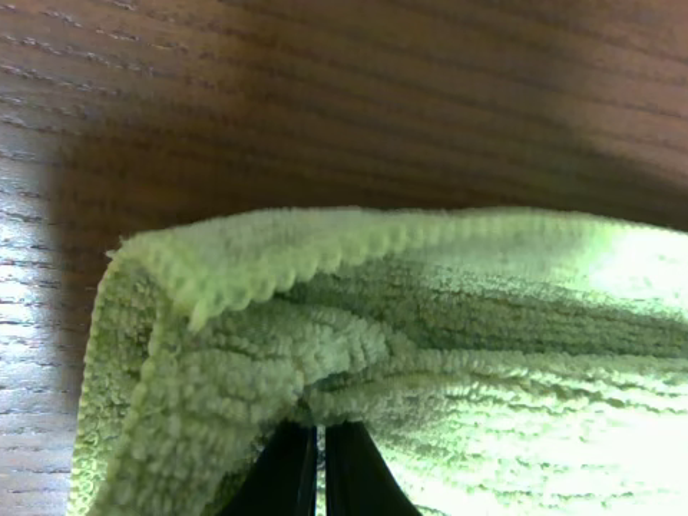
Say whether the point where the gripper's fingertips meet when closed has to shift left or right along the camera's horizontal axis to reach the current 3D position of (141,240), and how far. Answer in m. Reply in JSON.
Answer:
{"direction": "left", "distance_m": 0.026}

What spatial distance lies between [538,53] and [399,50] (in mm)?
27

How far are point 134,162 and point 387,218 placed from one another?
0.04 meters

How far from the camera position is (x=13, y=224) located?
66 mm

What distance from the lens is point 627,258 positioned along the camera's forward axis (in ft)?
0.31

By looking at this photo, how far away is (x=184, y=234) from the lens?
73 mm

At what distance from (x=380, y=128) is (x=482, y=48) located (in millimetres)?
22

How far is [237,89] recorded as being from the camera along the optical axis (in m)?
0.07

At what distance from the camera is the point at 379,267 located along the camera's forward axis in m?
0.08

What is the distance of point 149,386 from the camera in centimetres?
6.9

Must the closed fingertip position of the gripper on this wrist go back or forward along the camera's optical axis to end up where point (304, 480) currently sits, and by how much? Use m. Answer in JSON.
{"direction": "back", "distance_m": 0.029}

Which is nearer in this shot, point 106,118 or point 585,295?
point 106,118

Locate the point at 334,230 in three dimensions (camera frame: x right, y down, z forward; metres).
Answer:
(-0.002, -0.005, 0.078)

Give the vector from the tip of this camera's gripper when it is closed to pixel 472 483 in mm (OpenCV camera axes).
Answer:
(35, 16, 9)

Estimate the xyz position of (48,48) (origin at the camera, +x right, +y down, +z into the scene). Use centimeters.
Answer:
(-4.0, -2.9, 6.1)

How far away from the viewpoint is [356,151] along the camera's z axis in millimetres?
80

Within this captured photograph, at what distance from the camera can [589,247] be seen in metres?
0.09

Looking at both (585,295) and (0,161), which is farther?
(585,295)

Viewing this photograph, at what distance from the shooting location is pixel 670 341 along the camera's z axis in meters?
0.11

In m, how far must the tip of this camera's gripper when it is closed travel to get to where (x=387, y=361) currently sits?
0.02

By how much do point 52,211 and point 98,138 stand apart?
0.01 meters

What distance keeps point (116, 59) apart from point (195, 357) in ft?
0.15

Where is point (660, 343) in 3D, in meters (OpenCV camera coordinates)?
(0.071, 0.019, 0.107)

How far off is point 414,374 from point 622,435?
2.26 inches
